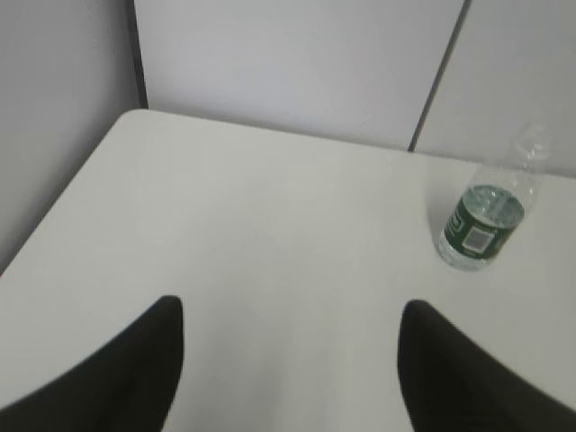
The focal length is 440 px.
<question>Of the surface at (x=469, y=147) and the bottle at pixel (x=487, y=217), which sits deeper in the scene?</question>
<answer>surface at (x=469, y=147)</answer>
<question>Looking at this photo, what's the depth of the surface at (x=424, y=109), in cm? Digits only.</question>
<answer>59.3</answer>
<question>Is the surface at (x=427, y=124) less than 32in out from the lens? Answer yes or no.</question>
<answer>Yes</answer>
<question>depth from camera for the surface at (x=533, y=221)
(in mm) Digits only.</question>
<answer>546</answer>
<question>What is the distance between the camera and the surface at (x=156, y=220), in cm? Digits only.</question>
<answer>49.4</answer>
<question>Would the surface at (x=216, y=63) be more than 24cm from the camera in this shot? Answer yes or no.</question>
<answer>Yes</answer>
